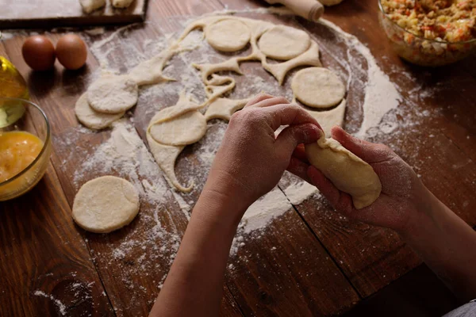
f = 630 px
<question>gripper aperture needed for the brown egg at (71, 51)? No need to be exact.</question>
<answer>2 in</answer>
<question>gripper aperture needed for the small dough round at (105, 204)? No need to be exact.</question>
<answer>4 in</answer>
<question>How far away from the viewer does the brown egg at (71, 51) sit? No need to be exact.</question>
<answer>39 in</answer>
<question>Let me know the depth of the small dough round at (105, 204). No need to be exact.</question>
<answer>33 in</answer>
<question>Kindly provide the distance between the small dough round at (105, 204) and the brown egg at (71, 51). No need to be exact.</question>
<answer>11 in</answer>
